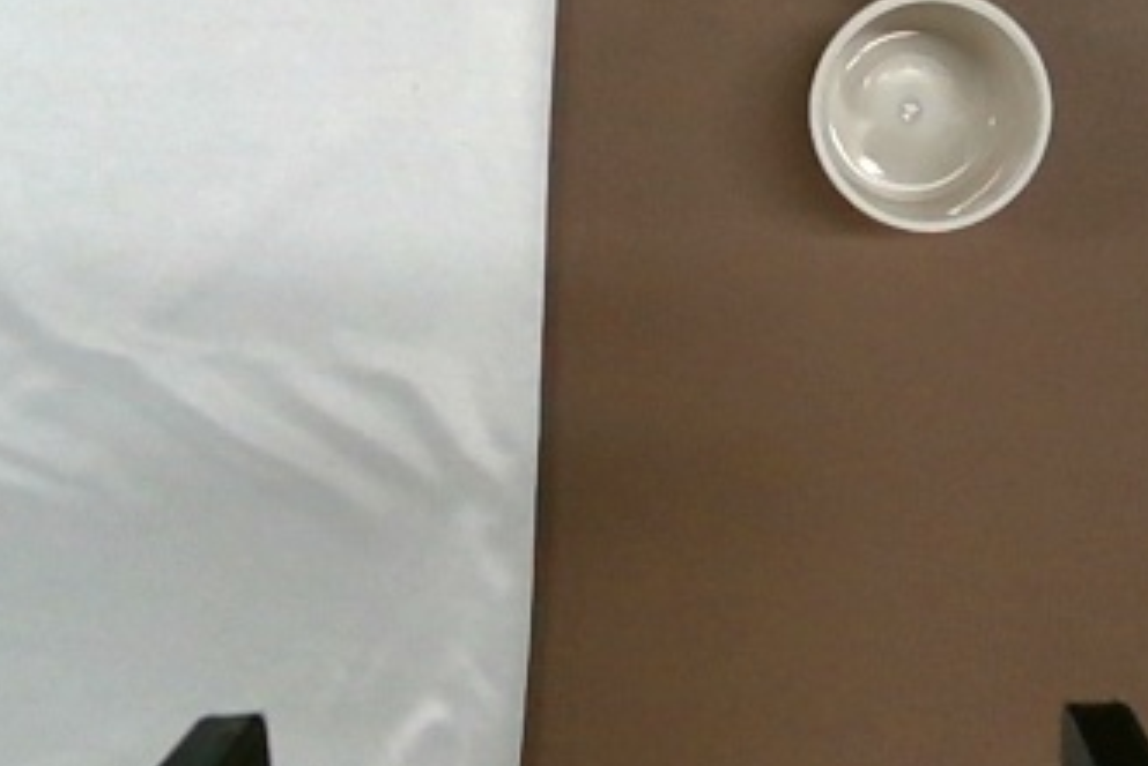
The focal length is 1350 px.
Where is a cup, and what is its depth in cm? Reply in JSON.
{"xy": [934, 95], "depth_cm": 59.7}
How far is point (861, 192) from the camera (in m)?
0.587
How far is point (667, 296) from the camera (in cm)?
61.6
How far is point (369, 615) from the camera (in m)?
0.631
